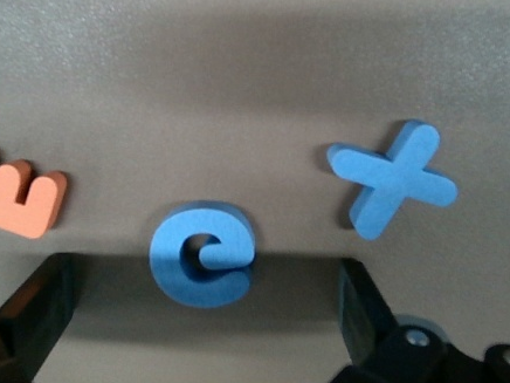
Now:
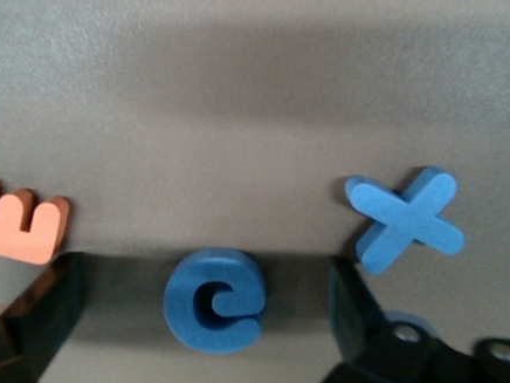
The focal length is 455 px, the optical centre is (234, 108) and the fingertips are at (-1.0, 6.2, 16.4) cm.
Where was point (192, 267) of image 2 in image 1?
[179, 218]
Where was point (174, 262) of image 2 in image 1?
[162, 219]
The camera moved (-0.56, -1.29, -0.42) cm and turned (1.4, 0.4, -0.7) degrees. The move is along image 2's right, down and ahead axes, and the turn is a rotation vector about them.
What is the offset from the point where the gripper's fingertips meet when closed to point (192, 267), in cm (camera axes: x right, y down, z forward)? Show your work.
Match in image 1: (179, 218)
Lens distortion: small
Without the rotation = (179, 218) rotated by (-1.4, -0.4, 0.7) degrees = (174, 229)
Shift in y = 229 - 267 = -38 px
Pixels from centre = 229 - 108 = 121 px
Depth = (focal length * move down - pixels from centre * move ahead) / shift = (455 * (-1.29) - 121 * (-0.42)) / (-38) = (-586.95 - (-50.82)) / (-38) = -536.13 / (-38) = 14.1 cm
Right of the camera = (x - centre x) * depth / focal length = (192 - 234) * 14.1 / 455 = -1.3 cm
Down from the camera = (y - centre y) * depth / focal length = (267 - 108) * 14.1 / 455 = 4.9 cm
Offset = (right, down, depth) - fingertips = (-1.3, 4.9, 14.1) - (-1.0, 6.2, 16.4) = (-0.3, -1.3, -2.3) cm
Would closing now pinch that exact spot? maybe
